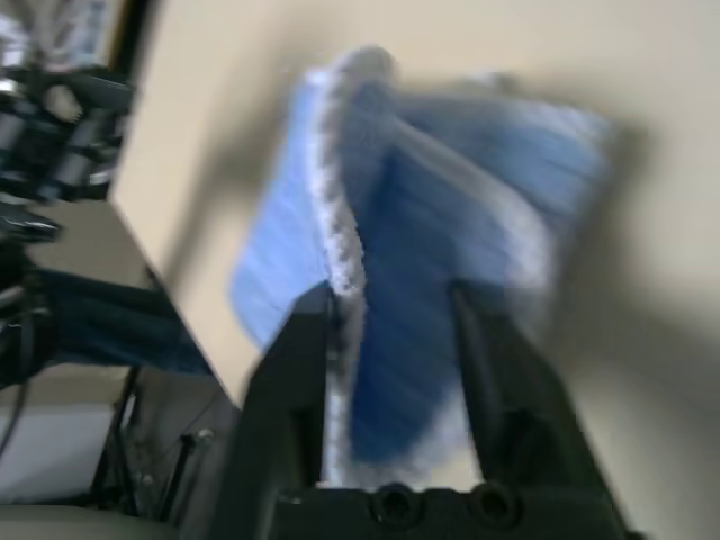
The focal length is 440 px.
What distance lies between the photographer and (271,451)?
0.071 m

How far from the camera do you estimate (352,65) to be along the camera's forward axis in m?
0.126

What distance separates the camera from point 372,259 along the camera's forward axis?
0.177 m

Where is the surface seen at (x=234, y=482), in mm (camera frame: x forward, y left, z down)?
(66, 18, 32)

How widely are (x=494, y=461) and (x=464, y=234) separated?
73 mm

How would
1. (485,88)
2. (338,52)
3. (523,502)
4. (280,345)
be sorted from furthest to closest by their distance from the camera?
(338,52) > (485,88) > (280,345) > (523,502)

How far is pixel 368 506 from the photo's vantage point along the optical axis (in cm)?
6.2

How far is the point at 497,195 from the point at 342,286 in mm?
57

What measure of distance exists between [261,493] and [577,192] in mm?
134

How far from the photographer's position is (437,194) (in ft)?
0.480

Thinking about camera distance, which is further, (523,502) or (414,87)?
(414,87)

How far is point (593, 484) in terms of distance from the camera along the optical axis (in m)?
0.066

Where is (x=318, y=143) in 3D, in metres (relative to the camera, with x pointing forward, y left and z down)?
(0.122, 0.010, -0.035)

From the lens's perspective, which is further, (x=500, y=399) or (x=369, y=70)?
(x=369, y=70)

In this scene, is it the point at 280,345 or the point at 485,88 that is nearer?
the point at 280,345

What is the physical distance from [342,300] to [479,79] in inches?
5.17

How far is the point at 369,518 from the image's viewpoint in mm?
61

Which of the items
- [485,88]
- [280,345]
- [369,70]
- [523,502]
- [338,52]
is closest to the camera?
[523,502]

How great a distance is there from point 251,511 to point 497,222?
0.104m

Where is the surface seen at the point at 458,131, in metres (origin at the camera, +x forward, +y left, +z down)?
(0.178, -0.042, -0.056)

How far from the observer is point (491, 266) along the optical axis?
0.134 metres

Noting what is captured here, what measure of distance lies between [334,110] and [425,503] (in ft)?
0.323

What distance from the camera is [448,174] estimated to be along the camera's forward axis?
0.472 ft
